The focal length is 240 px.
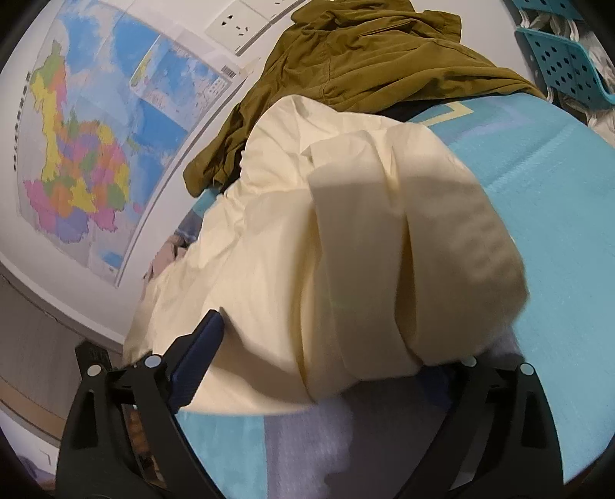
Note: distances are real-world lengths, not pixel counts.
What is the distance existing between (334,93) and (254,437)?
0.302m

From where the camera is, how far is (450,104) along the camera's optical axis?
0.495ft

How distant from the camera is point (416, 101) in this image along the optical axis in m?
0.171

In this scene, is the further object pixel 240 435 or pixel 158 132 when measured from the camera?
pixel 158 132

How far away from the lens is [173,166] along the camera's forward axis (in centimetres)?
44.3

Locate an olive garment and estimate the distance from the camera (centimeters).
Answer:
[365,58], 19.1 centimeters

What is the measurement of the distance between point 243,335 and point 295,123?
16.4 centimetres

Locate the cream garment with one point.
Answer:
(346, 230)

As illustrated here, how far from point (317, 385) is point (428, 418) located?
0.178 ft

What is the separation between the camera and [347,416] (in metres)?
0.100

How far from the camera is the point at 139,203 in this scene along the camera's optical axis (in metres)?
0.494

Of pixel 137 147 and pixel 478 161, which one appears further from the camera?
pixel 137 147

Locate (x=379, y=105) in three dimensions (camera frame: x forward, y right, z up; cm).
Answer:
(17.7, 6.3, 12.7)

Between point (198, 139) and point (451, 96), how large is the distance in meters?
0.445

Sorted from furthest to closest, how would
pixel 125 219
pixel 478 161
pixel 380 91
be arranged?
1. pixel 125 219
2. pixel 380 91
3. pixel 478 161

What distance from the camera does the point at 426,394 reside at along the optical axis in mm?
82

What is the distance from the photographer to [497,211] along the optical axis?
0.314ft

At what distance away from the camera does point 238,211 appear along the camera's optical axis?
0.772ft

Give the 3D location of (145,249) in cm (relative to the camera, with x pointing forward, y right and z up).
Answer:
(61.6, -51.3, -0.6)
